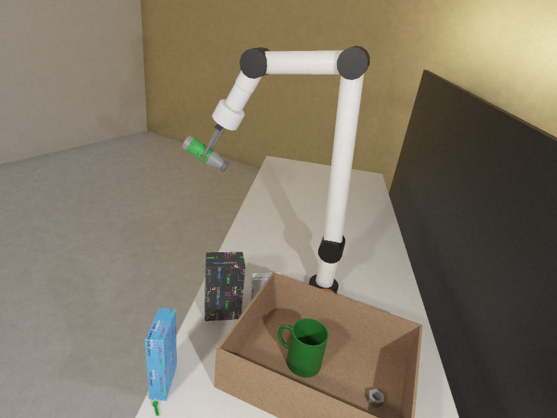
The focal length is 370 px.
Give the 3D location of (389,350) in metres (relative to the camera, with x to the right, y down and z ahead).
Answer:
(0.290, 0.369, 0.965)

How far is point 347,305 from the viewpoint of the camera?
96.0cm

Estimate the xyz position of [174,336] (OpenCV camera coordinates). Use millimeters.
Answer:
(-223, 272, 791)

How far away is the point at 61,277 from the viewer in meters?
2.051

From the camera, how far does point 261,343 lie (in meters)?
0.942

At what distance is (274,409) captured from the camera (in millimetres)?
772

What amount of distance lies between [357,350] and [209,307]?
15.75 inches

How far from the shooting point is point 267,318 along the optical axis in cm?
102.4

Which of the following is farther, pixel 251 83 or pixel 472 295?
pixel 472 295

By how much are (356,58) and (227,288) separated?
632 millimetres

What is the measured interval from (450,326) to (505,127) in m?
0.584

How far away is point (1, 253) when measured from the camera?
2.174 metres

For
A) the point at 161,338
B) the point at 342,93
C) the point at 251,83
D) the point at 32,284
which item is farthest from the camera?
the point at 32,284

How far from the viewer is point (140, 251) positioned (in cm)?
234.6

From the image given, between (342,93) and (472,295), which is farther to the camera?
(472,295)

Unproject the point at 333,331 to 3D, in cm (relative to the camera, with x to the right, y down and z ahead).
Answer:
(14.9, 33.4, 100.7)

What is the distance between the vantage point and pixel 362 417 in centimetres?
68.2

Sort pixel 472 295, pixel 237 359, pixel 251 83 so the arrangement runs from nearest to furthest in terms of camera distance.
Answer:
1. pixel 237 359
2. pixel 251 83
3. pixel 472 295

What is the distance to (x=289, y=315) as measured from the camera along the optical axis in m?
1.044

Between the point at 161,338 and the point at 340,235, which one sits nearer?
the point at 161,338

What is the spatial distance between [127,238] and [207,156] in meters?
1.648

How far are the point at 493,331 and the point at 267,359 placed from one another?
1.775ft

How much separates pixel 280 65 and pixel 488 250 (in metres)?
0.706
